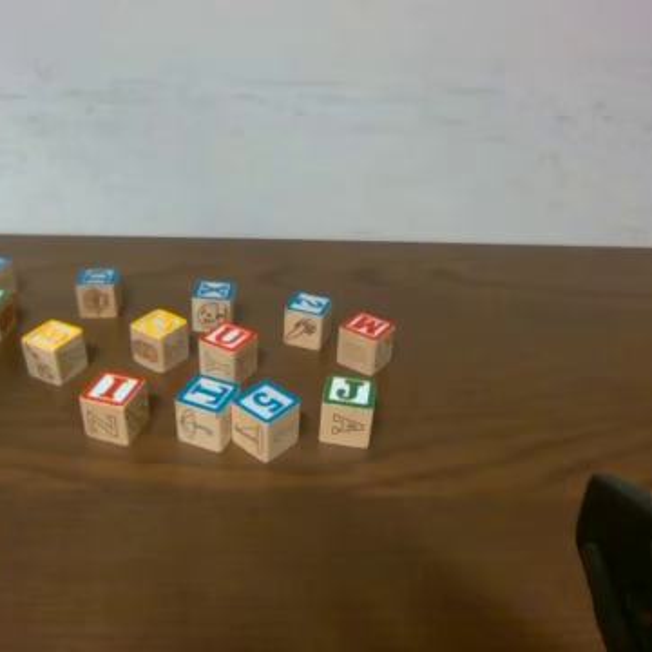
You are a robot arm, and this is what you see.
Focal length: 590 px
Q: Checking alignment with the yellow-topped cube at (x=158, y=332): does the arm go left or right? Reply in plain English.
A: Compared with the jaws, the yellow-topped cube at (x=158, y=332) is off to the left.
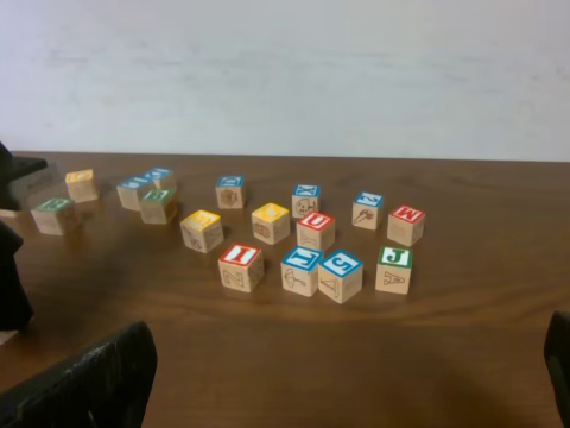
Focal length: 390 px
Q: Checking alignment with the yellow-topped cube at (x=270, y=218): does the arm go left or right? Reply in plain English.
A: Compared with the jaws, the yellow-topped cube at (x=270, y=218) is off to the left.
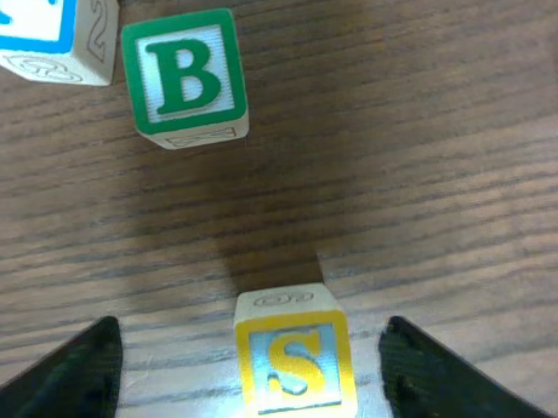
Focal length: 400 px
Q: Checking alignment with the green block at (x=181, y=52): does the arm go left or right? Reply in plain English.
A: Compared with the jaws, the green block at (x=181, y=52) is off to the left.
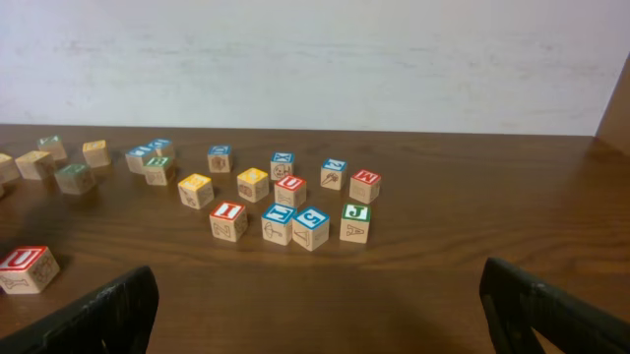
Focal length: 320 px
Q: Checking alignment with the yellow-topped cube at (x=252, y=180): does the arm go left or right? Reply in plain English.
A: Compared with the jaws, the yellow-topped cube at (x=252, y=180) is off to the left.
